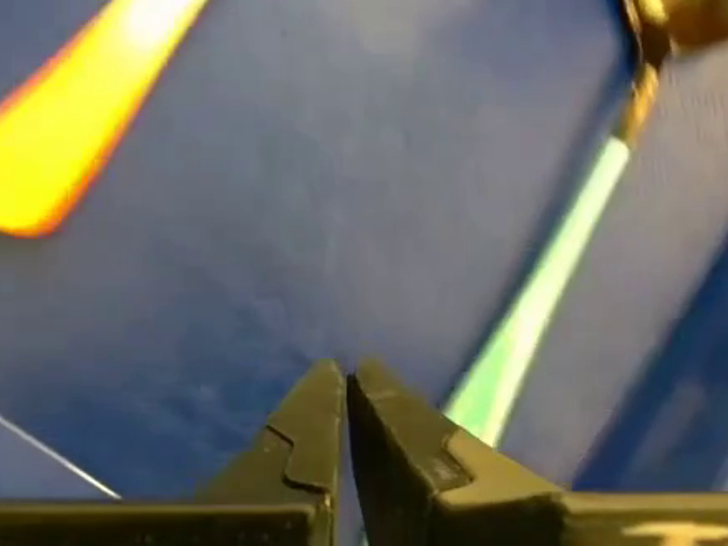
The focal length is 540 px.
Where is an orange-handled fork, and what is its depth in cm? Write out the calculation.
Pixel: (25, 160)
Opposite edges: (40, 68), (121, 133)
Size in pixels = sqrt((121 - 40)^2 + (133 - 68)^2) = 104 px
Actual size: about 2.2 cm
Depth = focal length * actual size / size in pixels = 540 * 2.2 / 104 = 11.4 cm
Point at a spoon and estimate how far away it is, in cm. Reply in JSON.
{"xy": [677, 27], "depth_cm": 12.8}
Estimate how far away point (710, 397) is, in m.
0.115
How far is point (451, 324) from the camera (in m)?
0.119
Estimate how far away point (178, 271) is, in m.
0.115
